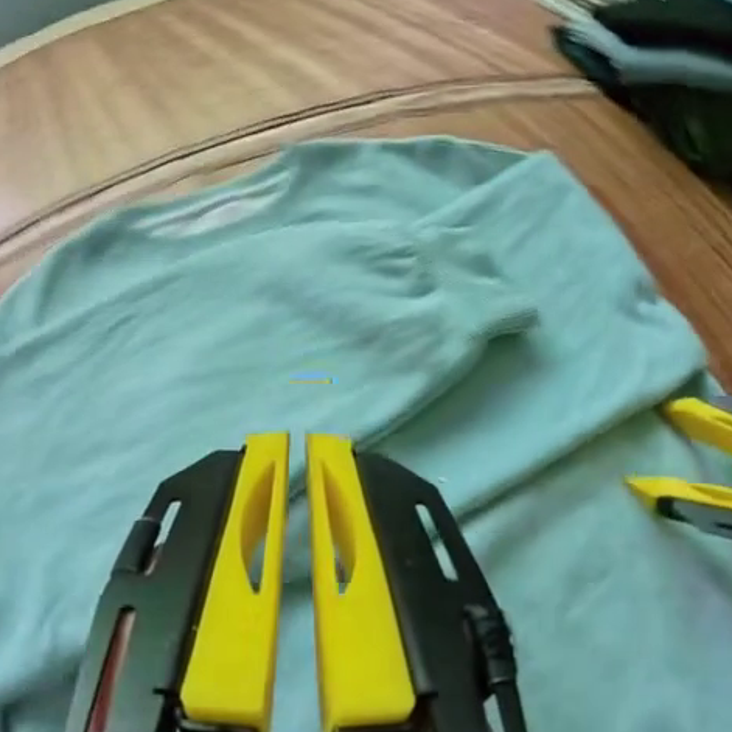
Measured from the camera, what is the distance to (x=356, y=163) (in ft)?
1.182

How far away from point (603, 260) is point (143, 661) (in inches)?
15.50

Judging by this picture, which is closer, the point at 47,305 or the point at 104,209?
the point at 47,305

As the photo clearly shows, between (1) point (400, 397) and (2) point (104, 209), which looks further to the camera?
(2) point (104, 209)

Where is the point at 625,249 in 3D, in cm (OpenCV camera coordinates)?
(22.5, -10.6, 34.6)

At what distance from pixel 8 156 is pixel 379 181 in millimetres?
433

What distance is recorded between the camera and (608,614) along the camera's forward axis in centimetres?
21.5

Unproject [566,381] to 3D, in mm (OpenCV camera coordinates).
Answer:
(134, 6, 282)

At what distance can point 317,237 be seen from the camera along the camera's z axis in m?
0.302

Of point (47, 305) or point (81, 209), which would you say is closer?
point (47, 305)

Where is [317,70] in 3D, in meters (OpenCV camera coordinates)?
(-0.044, -0.358, 0.471)

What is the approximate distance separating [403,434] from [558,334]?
0.473ft

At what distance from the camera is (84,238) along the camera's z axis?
11.37 inches

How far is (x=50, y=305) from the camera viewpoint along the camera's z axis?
0.883 feet

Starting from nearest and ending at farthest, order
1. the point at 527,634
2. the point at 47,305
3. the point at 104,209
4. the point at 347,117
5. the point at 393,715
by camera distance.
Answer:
the point at 393,715, the point at 527,634, the point at 47,305, the point at 104,209, the point at 347,117

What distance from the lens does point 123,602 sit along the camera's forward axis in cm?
6.2

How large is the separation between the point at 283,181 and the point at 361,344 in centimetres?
17.2

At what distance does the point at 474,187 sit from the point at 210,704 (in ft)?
1.312

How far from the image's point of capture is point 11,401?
0.233 m

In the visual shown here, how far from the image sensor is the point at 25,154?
380 millimetres

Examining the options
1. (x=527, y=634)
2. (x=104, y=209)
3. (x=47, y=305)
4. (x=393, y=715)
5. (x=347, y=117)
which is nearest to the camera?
(x=393, y=715)

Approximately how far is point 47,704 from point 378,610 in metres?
0.238

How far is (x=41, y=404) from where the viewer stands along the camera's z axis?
0.774 ft
